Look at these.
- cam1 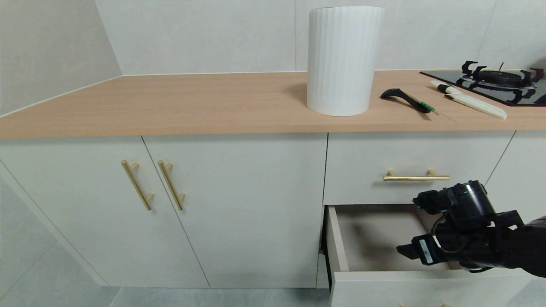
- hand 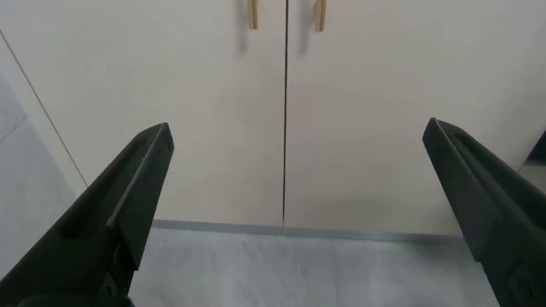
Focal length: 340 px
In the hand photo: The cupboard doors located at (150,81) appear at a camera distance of 48.2 cm.
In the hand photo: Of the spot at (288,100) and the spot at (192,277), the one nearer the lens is the spot at (288,100).
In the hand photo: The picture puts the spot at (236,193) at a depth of 63.9 cm.
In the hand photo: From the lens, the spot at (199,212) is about 68.9 cm away.
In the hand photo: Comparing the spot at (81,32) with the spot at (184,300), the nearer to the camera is the spot at (81,32).
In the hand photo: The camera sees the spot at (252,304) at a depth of 70.8 cm.
